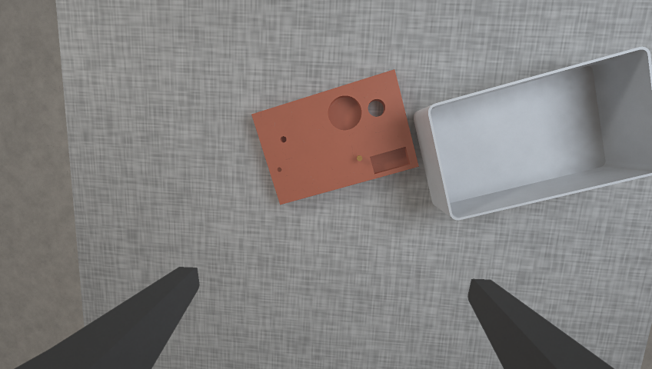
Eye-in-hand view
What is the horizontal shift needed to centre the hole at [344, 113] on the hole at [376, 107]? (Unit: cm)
4
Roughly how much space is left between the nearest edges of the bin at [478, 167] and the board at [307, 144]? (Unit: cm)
1
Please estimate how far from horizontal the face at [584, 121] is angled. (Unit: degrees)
0
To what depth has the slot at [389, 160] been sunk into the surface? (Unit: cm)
1
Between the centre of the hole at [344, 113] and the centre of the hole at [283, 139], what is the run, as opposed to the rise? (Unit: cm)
9
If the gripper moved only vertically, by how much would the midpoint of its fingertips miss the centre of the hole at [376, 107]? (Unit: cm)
11
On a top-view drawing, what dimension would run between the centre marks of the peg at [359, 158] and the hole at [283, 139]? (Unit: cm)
10
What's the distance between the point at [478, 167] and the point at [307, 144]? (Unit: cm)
23
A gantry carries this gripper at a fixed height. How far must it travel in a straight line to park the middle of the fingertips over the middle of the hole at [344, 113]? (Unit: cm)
9
